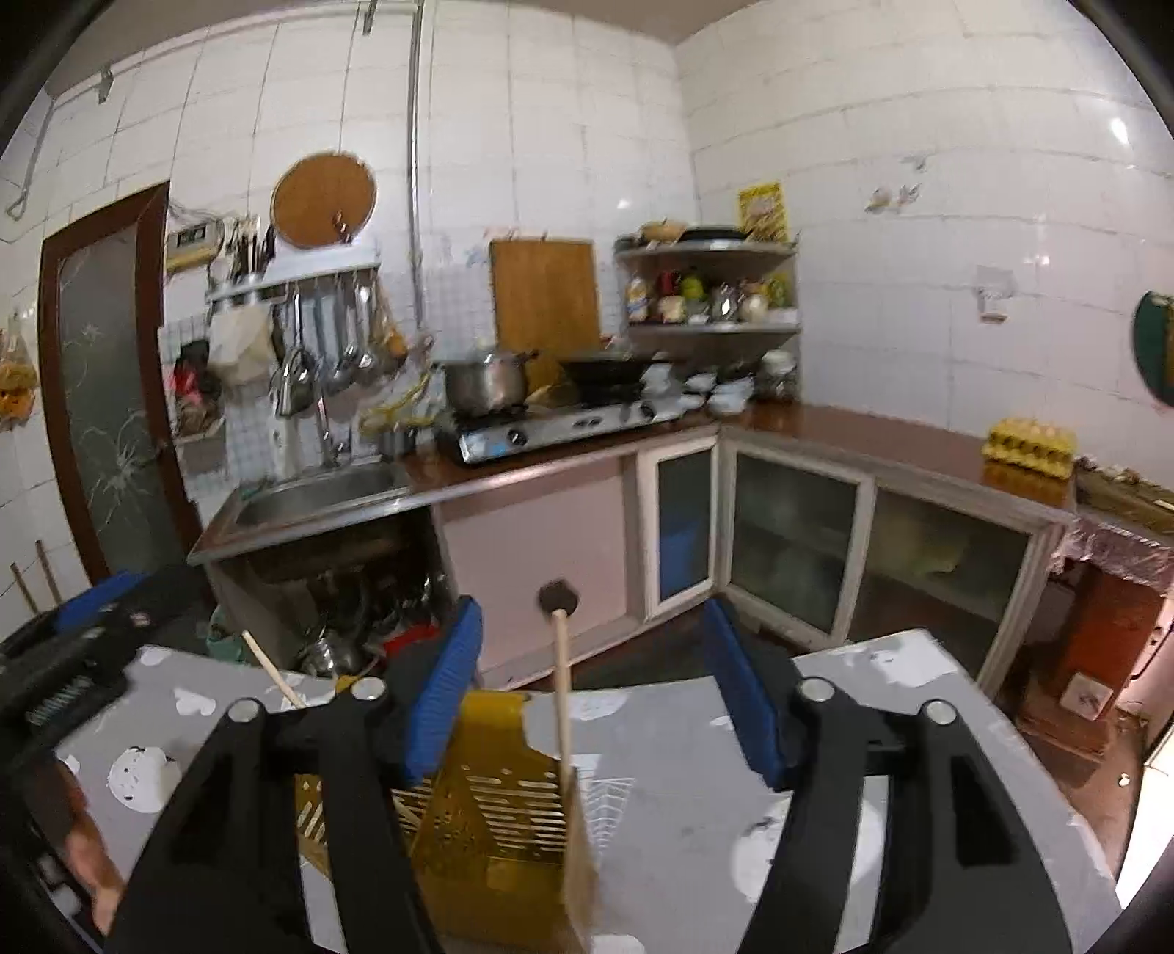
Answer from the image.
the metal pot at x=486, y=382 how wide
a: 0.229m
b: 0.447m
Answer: a
